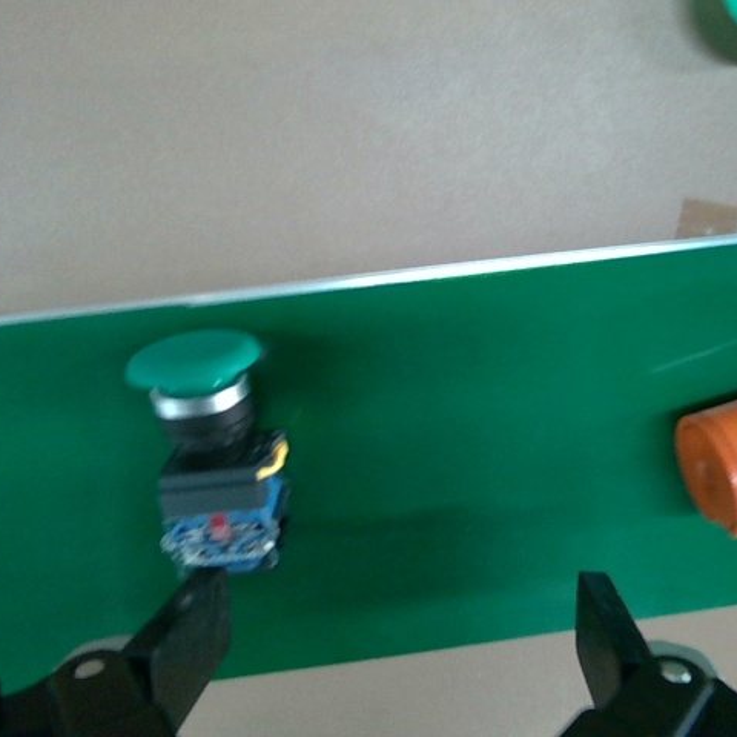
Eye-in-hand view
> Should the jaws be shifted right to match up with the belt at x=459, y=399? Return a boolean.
True
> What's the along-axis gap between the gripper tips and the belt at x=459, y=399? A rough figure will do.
6 centimeters.
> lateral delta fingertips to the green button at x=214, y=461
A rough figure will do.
Left: 7 centimeters.
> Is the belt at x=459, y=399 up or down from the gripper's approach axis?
Up.
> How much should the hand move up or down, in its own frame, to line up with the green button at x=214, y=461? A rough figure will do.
Up: 3 centimeters.
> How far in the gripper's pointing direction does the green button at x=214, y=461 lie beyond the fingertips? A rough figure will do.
4 centimeters.
